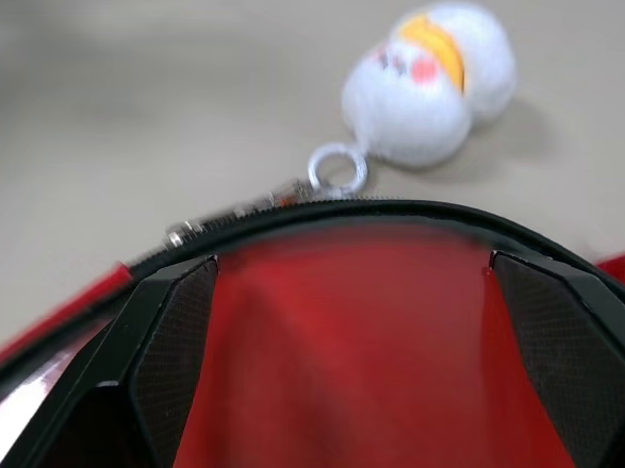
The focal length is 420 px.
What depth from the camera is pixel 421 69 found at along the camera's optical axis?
145 mm

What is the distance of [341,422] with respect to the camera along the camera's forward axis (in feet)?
0.258

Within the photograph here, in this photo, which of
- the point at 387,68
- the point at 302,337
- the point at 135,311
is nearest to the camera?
the point at 135,311

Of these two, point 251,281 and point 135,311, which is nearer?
point 135,311

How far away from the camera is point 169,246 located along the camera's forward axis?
111mm

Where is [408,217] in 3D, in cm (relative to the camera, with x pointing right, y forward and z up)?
(2.7, 11.9, 0.5)

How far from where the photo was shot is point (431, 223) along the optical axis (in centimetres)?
11.8

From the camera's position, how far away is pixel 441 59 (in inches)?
5.84

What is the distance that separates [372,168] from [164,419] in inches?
4.70

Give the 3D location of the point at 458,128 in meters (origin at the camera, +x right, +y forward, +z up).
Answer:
(0.053, 0.152, 0.038)

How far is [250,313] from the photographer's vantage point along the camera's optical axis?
10.2 centimetres

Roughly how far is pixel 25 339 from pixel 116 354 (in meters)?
0.058

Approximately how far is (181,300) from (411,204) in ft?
0.231

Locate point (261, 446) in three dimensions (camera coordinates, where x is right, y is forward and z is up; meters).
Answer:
(-0.010, 0.081, -0.041)

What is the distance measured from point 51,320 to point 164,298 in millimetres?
47

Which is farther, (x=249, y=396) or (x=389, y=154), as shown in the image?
(x=389, y=154)

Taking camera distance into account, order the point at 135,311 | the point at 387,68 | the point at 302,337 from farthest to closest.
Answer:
the point at 387,68, the point at 302,337, the point at 135,311

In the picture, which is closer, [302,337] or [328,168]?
[302,337]

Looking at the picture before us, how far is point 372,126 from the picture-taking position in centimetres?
15.6

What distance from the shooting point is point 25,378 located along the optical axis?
9.5 cm

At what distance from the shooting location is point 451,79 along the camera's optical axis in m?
0.149

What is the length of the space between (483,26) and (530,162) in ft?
0.178

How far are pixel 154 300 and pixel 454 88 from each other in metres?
0.125
